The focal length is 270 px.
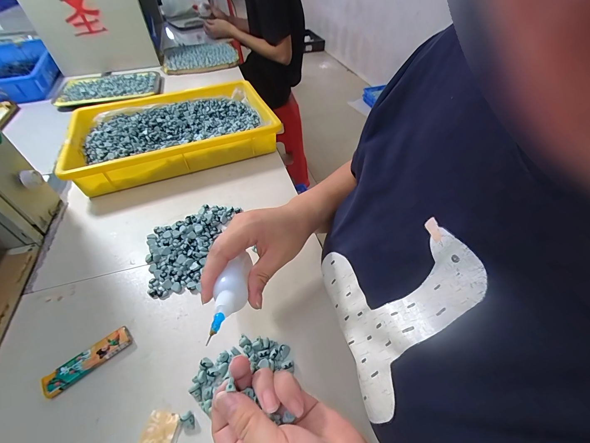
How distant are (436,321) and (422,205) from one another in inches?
3.20

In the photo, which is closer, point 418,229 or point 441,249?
point 441,249

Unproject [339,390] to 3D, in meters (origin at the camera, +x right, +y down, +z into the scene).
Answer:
(0.042, 0.159, 0.252)

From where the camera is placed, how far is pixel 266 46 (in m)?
1.080

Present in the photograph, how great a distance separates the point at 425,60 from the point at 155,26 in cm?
163.8

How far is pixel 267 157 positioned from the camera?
545 millimetres

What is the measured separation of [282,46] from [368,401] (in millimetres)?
1228

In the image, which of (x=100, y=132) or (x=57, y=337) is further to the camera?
(x=100, y=132)

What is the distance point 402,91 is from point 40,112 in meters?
0.983

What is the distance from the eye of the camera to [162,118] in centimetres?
57.8

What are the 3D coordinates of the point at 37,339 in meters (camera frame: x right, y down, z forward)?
(-0.290, 0.132, 0.301)

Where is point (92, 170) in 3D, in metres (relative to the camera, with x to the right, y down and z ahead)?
(-0.317, -0.080, 0.419)

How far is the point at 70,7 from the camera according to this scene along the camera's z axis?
2.545ft

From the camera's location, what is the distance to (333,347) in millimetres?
284

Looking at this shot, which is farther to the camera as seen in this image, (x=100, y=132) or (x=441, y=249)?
(x=100, y=132)

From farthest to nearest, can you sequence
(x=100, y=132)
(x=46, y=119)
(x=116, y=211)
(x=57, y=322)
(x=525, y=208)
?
1. (x=46, y=119)
2. (x=100, y=132)
3. (x=116, y=211)
4. (x=57, y=322)
5. (x=525, y=208)

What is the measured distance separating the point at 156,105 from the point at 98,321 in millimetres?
473

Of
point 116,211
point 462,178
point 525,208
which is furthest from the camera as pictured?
point 116,211

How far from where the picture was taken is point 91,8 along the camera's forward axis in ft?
2.613

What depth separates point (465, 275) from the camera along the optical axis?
6.49 inches

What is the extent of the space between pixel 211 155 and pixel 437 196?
1.323ft

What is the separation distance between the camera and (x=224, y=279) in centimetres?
22.0

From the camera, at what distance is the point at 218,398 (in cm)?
18.7
